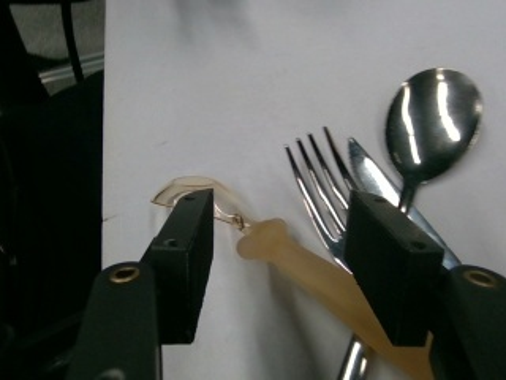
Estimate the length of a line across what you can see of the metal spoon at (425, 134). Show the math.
True size ≈ 3.5 cm
Opposite edges: (393, 103), (454, 162)
Size in the image = √((454 - 393)² + (162 - 103)²) = 85 px
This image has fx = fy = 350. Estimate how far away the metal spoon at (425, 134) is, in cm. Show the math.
Distance = focal length · true size / size in the image = 350 · 3.5 / 85 = 14.4 cm
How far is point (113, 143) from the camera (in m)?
0.174
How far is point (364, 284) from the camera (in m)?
0.086
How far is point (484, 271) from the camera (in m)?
0.065
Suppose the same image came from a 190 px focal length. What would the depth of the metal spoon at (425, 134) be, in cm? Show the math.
Distance = focal length · true size / size in the image = 190 · 3.5 / 85 = 7.8 cm
